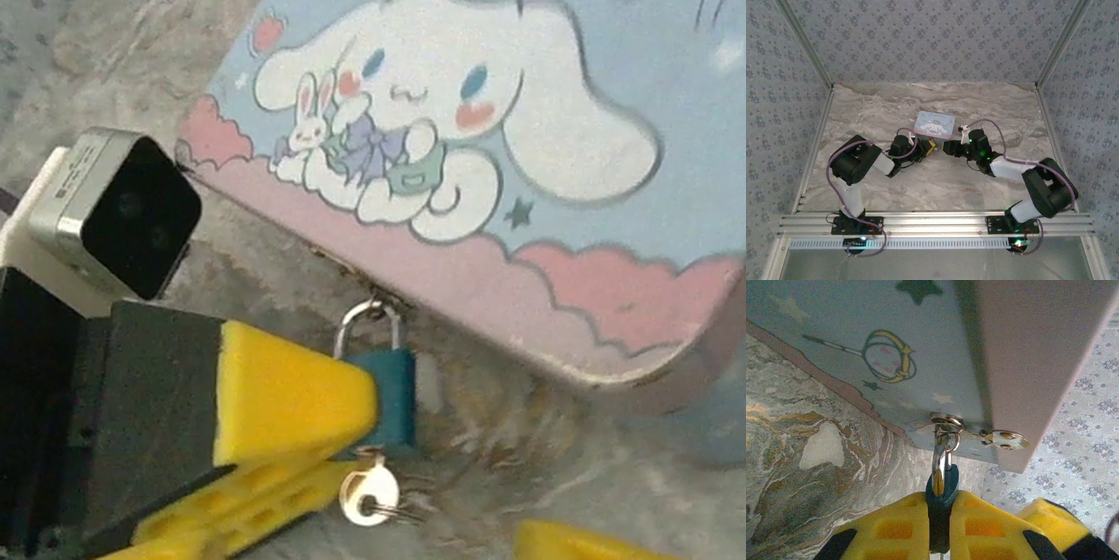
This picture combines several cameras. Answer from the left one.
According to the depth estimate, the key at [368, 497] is 0.165 m from the camera.
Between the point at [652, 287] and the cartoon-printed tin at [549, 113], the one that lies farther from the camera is the cartoon-printed tin at [549, 113].
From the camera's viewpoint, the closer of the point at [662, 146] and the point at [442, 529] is the point at [662, 146].
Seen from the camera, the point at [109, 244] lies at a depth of 0.196 m.
